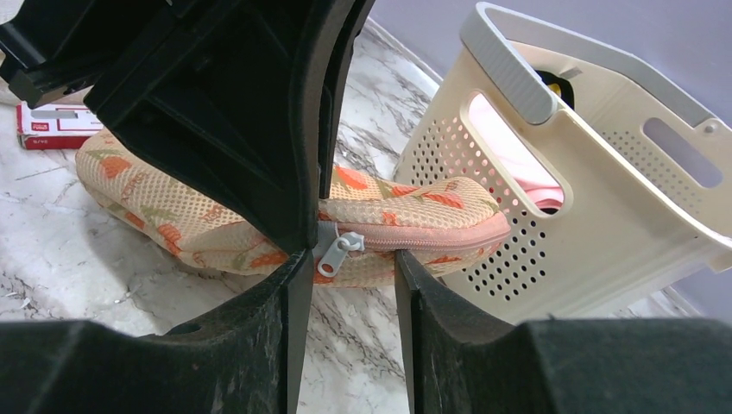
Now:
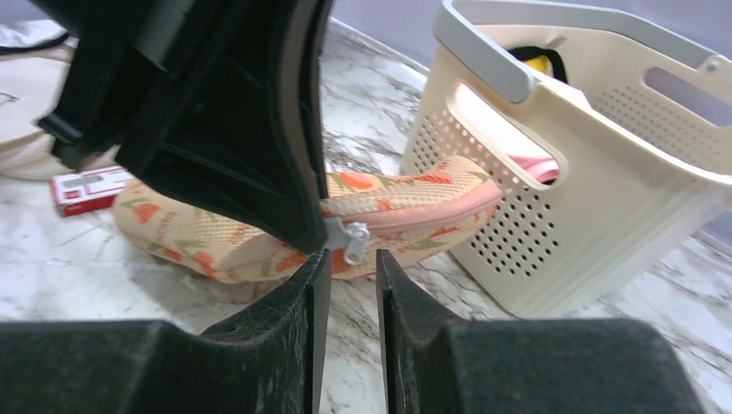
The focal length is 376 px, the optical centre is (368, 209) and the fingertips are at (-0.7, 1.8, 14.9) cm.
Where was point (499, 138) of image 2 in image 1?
[507, 157]
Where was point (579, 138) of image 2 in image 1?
[591, 172]
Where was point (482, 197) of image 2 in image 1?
[492, 231]
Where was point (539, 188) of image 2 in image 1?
[538, 215]
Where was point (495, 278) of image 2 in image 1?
[472, 296]
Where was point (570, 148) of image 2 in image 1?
[579, 181]
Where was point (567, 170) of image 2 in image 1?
[571, 202]
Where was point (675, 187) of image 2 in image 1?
[677, 239]
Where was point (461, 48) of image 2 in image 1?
[487, 58]
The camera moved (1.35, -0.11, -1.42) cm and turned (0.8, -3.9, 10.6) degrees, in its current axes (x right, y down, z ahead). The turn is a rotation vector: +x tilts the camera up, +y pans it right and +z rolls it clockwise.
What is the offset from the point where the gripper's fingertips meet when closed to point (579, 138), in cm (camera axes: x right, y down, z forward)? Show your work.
In image 1: (591, 172)
Lens distortion: small
Without the rotation = (591, 172) rotated by (-0.8, 3.9, -10.6) degrees = (616, 131)
Parallax in x = 616 - 579 = 37 px
Pixels from centre = 616 - 368 = 248 px
Depth = (focal length × move right - pixels from centre × move ahead) / parallax = (376 × 1.35 - 248 × (-1.42)) / 37 = (507.6 - (-352.16)) / 37 = 859.76 / 37 = 23.2 cm
Right of the camera ≈ 13.2 cm
Down from the camera ≈ -4.4 cm
Offset = (right, down, depth) - fingertips = (13.2, -4.4, 23.2) - (-0.7, 1.8, 14.9) = (13.9, -6.2, 8.3) cm
Would the fingertips close on that exact spot? no
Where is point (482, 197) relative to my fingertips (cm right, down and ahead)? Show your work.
In image 1: (492, 231)
Lens distortion: small
Without the rotation = (492, 231) rotated by (-0.8, 3.9, -10.6) degrees = (524, 211)
Parallax in x = 524 - 482 = 42 px
Pixels from centre = 524 - 368 = 156 px
Depth = (focal length × move right - pixels from centre × move ahead) / parallax = (376 × 1.35 - 156 × (-1.42)) / 42 = (507.6 - (-221.52)) / 42 = 729.12 / 42 = 17.4 cm
Right of the camera = (x - centre x) × depth / focal length = (482 - 368) × 17.4 / 376 = 5.3 cm
Down from the camera = (y - centre y) × depth / focal length = (197 - 209) × 17.4 / 376 = -0.6 cm
Offset = (right, down, depth) - fingertips = (5.3, -0.6, 17.4) - (-0.7, 1.8, 14.9) = (6.0, -2.4, 2.5) cm
Would the fingertips close on that exact spot? no
